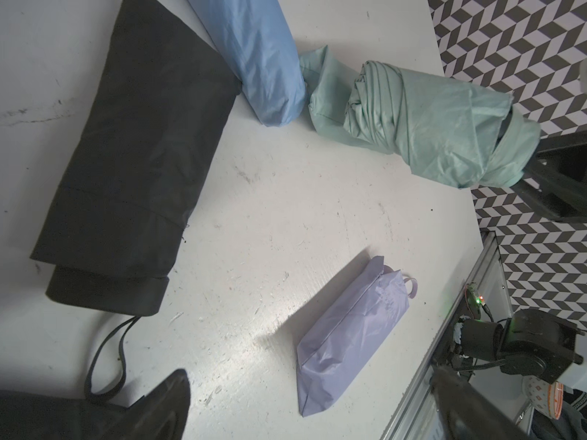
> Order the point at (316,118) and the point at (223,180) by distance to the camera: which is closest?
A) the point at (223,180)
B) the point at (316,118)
A) the point at (223,180)
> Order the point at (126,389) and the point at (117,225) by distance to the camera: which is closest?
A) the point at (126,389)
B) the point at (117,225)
B) the point at (117,225)
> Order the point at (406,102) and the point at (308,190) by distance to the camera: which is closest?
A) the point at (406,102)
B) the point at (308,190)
A) the point at (406,102)
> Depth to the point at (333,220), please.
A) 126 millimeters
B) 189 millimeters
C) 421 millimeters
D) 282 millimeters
D) 282 millimeters
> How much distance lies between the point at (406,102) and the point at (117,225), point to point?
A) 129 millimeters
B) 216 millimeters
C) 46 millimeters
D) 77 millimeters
B) 216 millimeters
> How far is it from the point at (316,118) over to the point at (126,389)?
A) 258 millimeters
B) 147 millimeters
A) 258 millimeters
